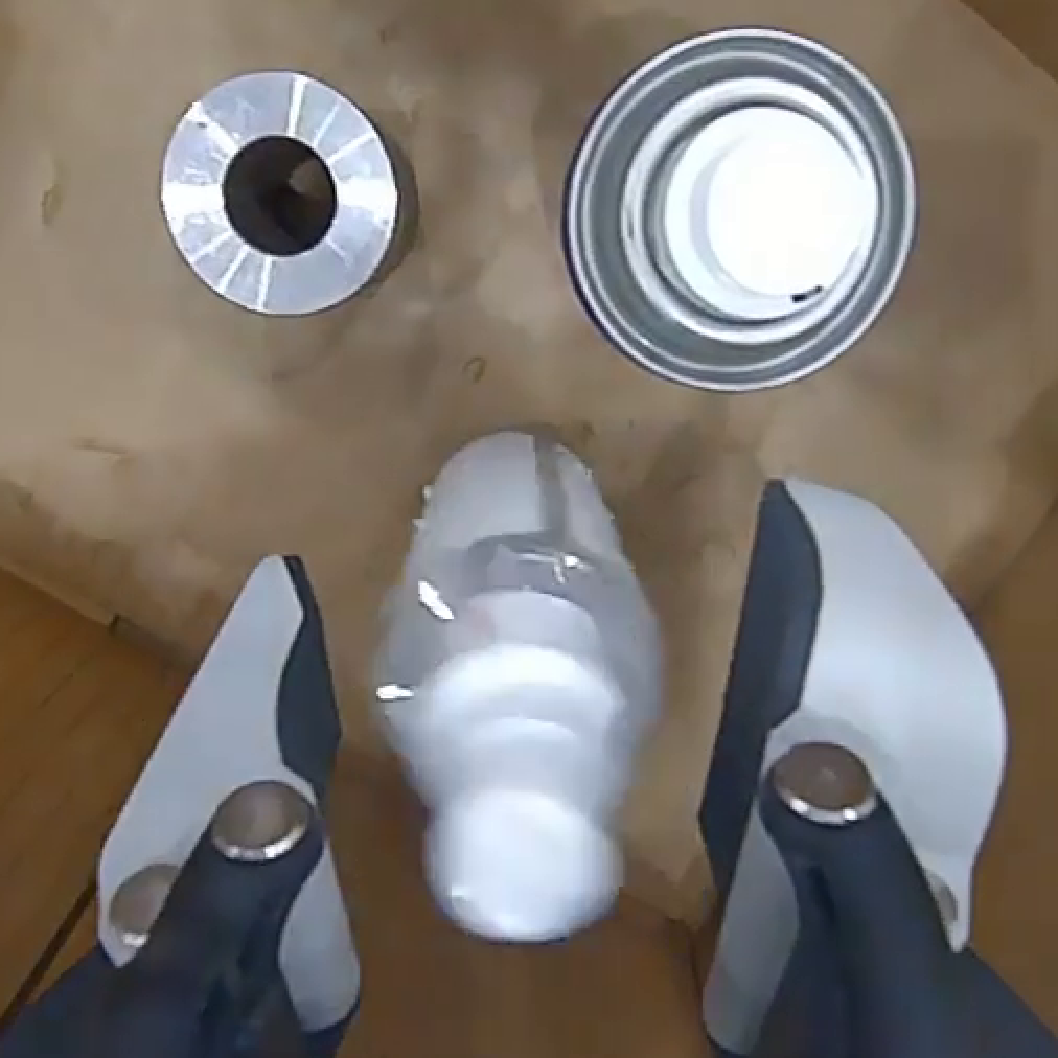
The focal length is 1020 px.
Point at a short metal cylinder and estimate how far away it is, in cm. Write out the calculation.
Location: (281, 193)
Opposite edges: (223, 81), (335, 304)
Span in the image = sqrt((335 - 223)^2 + (304 - 81)^2) = 250 px
Actual span: about 4.1 cm
Depth = focal length * actual span / span in the image = 1020 * 4.1 / 250 = 16.7 cm
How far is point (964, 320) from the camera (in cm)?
22.7
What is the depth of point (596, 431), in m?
0.233
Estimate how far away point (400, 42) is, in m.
0.205
